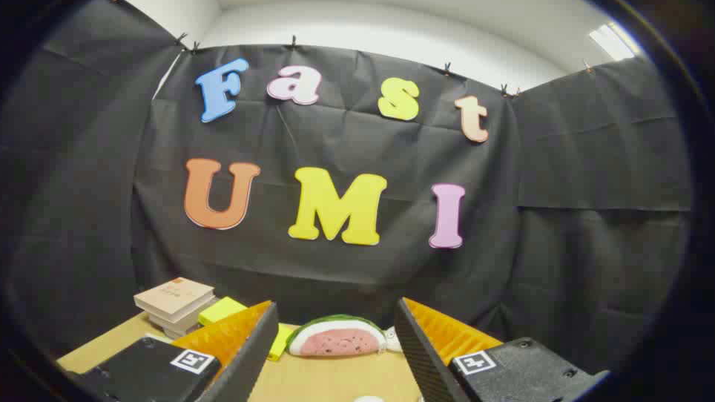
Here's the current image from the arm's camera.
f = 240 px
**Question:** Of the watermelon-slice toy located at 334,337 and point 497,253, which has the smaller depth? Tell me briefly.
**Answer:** I'd say the watermelon-slice toy located at 334,337.

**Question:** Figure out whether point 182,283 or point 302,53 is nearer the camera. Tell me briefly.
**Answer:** It looks like point 182,283 is nearer.

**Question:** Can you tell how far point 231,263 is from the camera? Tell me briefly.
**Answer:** It's roughly 80.5 cm from the lens.

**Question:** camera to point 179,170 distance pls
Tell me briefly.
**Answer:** Roughly 79.3 cm from the viewpoint.

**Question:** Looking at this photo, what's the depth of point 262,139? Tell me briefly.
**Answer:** The camera is 88.1 cm from point 262,139.

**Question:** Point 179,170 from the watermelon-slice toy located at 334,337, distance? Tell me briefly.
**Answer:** Looks like 93.1 cm.

